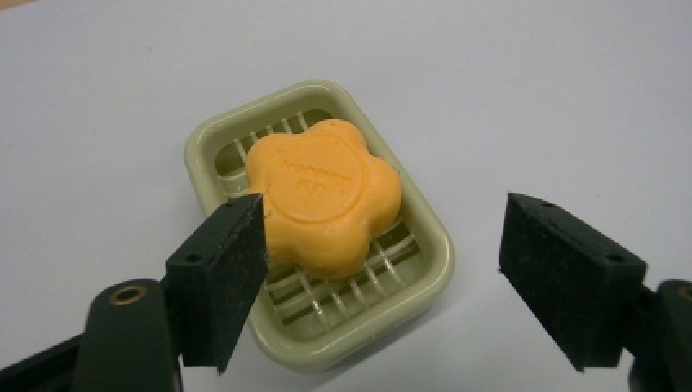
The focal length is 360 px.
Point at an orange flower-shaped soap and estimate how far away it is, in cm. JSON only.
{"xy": [330, 187], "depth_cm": 13.3}
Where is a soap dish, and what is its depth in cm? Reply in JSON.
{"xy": [319, 319], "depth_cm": 14.7}
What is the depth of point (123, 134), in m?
0.207
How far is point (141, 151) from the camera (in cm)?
20.2
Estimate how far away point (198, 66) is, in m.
0.231
